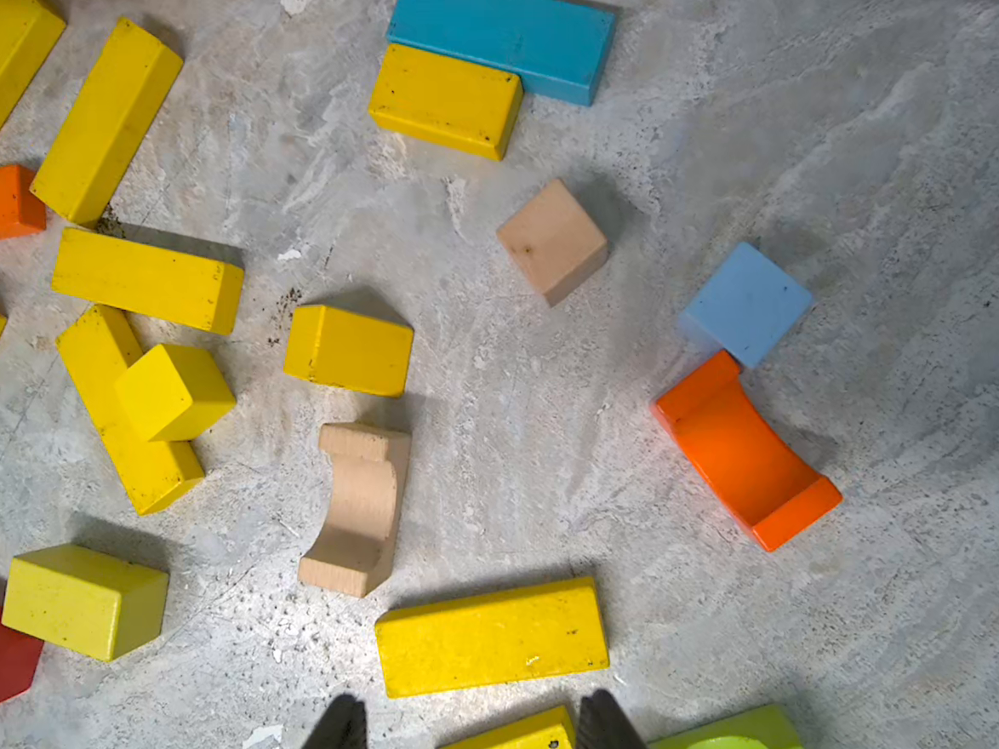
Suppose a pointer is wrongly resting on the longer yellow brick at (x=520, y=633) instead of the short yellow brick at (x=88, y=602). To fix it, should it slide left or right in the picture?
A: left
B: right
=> A
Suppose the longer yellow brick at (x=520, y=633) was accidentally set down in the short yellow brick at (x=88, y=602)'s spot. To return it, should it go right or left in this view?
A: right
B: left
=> A
